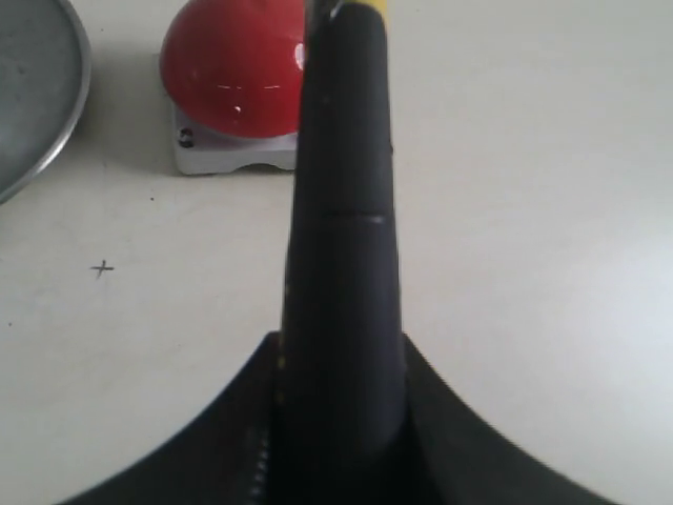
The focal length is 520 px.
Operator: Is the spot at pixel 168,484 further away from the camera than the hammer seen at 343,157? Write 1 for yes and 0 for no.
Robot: 0
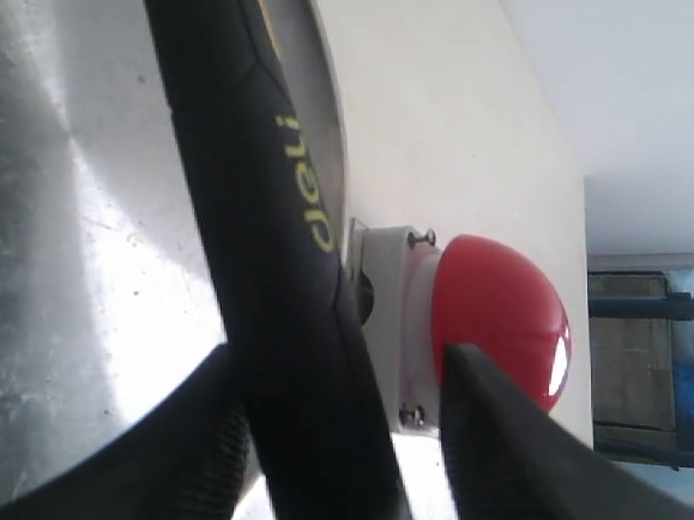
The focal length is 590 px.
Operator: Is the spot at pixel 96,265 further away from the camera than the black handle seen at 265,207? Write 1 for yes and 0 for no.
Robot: 1
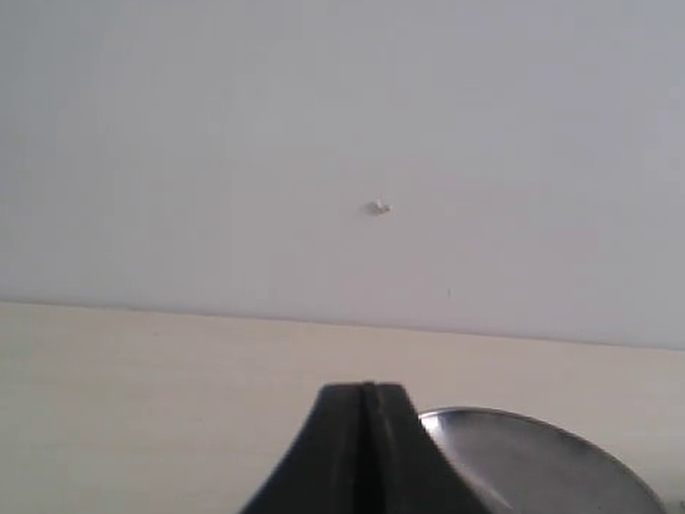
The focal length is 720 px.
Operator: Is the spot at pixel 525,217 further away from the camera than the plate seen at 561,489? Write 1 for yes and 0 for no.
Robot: 1
